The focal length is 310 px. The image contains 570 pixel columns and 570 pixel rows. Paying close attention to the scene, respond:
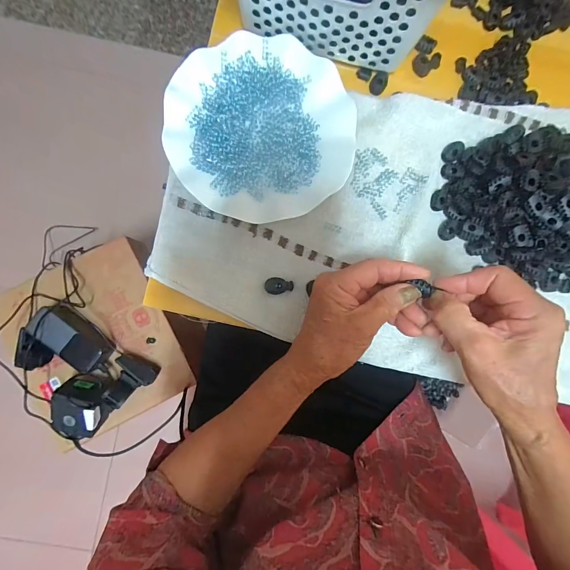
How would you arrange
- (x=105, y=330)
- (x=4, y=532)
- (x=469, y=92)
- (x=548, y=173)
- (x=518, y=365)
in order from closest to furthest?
(x=518, y=365) → (x=548, y=173) → (x=469, y=92) → (x=105, y=330) → (x=4, y=532)

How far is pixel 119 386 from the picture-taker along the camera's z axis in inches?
20.16

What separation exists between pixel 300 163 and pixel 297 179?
0.68 inches

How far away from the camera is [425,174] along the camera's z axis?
32.6 centimetres

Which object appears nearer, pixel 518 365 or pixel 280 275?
pixel 518 365

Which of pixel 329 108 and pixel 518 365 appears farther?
pixel 329 108

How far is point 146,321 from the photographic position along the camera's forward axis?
0.57m

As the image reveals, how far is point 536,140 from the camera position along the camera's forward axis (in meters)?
0.31

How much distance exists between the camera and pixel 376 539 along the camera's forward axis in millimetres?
249

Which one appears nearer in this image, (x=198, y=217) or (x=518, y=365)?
(x=518, y=365)

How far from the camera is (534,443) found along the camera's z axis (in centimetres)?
22.1

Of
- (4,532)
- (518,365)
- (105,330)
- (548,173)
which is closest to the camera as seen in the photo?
(518,365)

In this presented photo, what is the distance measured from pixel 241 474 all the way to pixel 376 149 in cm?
35.6

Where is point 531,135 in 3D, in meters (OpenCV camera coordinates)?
(0.250, -0.152, 0.313)

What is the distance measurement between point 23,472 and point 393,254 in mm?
1752

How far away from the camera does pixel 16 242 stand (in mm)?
1063

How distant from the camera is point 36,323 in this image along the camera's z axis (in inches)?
19.99

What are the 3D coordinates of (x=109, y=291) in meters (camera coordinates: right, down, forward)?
(-0.329, 0.012, 0.575)

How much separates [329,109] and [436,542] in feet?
1.30

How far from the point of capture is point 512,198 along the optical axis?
0.30 m

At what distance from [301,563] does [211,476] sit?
10.0 cm

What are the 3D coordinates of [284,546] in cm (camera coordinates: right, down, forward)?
(0.0, 21.3, 25.0)

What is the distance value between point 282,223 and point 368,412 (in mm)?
276
